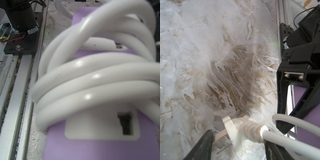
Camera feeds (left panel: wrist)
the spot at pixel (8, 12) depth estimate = 0.319 m
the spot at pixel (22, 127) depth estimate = 0.217 m
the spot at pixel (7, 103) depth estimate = 0.255 m
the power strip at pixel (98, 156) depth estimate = 0.048 m
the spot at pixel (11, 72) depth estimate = 0.289 m
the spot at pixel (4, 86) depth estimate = 0.268 m
